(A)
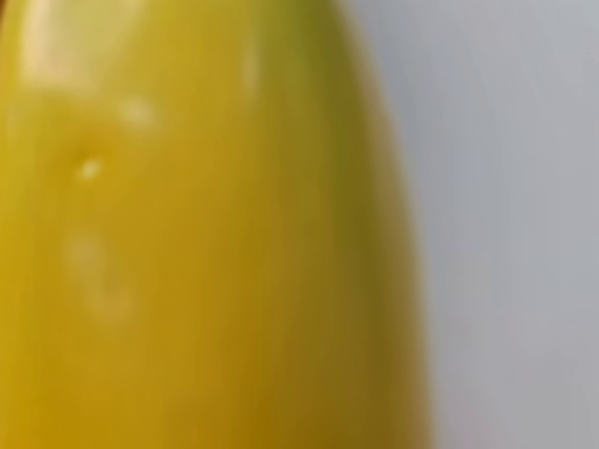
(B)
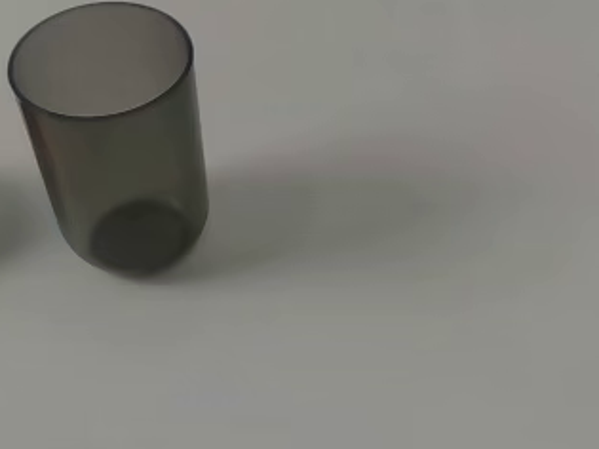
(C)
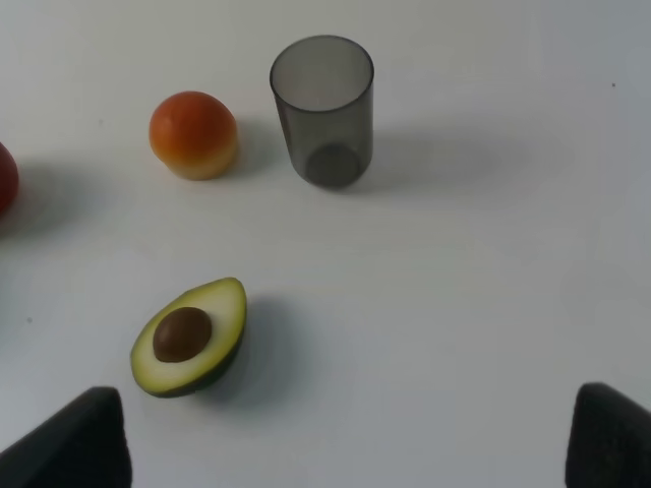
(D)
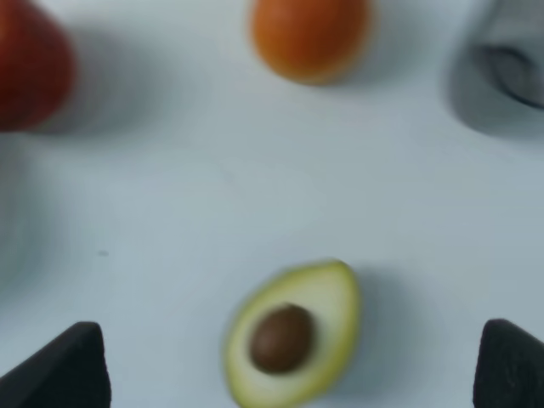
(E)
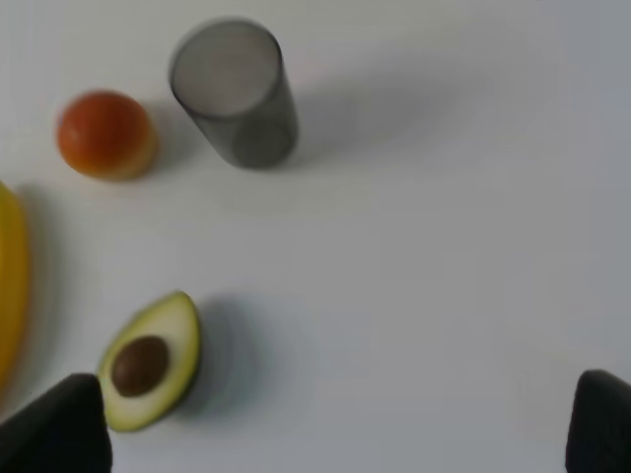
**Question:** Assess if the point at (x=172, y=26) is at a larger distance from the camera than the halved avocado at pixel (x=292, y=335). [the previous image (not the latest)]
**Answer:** Yes.

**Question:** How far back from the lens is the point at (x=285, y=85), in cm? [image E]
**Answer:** 35.8 centimeters.

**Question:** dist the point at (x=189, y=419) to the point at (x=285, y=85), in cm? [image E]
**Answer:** 22.1 centimeters.

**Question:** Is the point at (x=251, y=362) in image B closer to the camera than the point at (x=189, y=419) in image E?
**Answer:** No.

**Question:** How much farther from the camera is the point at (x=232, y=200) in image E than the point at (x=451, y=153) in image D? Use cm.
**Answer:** 13.7 centimeters.

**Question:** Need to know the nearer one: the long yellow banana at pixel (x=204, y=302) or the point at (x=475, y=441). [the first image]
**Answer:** The long yellow banana at pixel (x=204, y=302).

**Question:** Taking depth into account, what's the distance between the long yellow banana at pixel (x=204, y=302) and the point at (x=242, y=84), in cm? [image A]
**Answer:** 1.4 centimeters.

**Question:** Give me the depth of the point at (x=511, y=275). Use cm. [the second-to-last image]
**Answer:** 28.6 centimeters.

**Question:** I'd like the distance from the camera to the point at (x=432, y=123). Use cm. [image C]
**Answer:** 49.6 centimeters.

